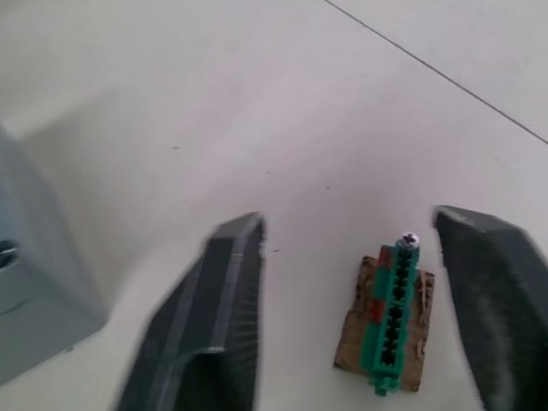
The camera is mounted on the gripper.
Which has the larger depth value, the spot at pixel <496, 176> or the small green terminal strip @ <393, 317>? The spot at pixel <496, 176> lies farther out.
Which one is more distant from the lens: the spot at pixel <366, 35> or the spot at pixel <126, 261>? The spot at pixel <366, 35>, by depth.
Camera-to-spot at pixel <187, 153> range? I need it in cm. 18.8 cm, roughly.
